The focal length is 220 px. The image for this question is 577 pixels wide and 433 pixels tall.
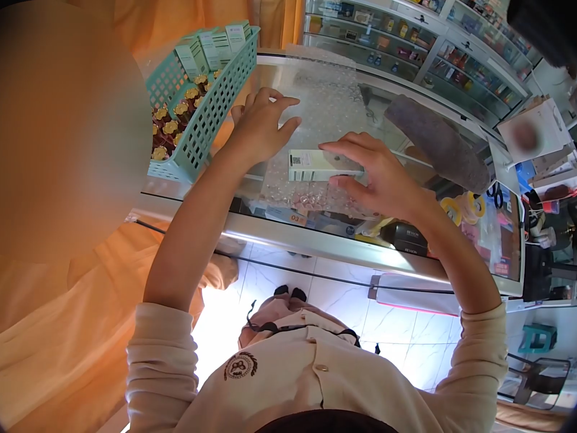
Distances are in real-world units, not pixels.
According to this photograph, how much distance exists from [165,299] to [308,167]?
0.23 meters

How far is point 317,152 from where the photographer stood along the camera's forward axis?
0.874ft

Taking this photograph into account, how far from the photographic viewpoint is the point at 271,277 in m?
1.24

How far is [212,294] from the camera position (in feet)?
3.52

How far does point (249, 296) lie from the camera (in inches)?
47.03

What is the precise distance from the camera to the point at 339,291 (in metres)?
1.24

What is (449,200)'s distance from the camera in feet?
1.54

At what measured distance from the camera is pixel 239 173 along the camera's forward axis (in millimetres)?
248

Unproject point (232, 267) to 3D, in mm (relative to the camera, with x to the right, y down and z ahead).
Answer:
(-309, 282, 1172)

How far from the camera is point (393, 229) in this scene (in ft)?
1.41

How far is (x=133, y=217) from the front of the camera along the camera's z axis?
0.959 feet

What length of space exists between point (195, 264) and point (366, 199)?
21.1 cm

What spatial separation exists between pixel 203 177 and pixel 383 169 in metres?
0.20

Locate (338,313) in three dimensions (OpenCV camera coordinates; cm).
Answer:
(30.3, 56.9, 119.7)

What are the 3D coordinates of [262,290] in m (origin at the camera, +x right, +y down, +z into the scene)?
(-0.148, 0.421, 1.207)

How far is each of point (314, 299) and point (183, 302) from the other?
1090 mm
